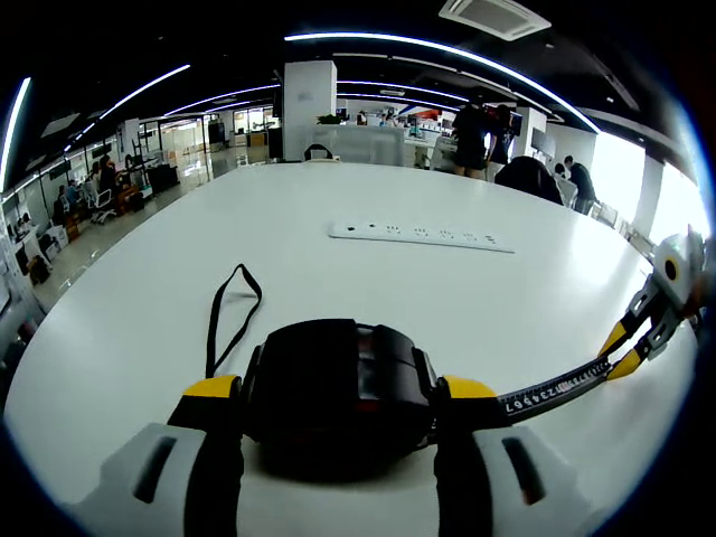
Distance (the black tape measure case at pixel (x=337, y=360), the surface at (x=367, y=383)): 1.3 centimetres.
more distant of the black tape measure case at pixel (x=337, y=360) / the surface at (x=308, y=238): The surface at (x=308, y=238).
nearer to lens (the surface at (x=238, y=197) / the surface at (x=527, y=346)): The surface at (x=527, y=346).
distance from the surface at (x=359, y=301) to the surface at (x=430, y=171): 75.8 centimetres.
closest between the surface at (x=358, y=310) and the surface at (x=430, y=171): The surface at (x=358, y=310).
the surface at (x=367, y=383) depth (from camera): 7.1 centimetres.
